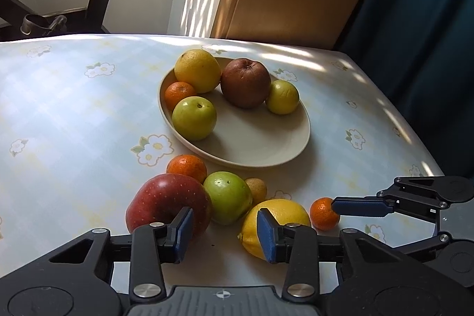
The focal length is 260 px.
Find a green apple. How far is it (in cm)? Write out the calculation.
Position in the image: (229, 193)
Endpoints: (222, 171), (235, 221)
Size in pixels = √((235 − 222)² + (221 − 171)²) = 52 px
True size ≈ 4.5 cm
Distance from the camera = focal length × true size / size in pixels = 260 × 4.5 / 52 = 22.5 cm
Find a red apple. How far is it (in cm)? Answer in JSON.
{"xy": [163, 195], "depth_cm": 18.0}
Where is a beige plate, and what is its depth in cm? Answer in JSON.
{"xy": [256, 138], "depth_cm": 32.2}
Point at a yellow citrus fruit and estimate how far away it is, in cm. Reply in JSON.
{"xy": [285, 210], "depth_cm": 21.2}
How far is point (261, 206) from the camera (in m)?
0.221
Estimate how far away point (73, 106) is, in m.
0.282
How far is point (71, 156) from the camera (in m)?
0.242
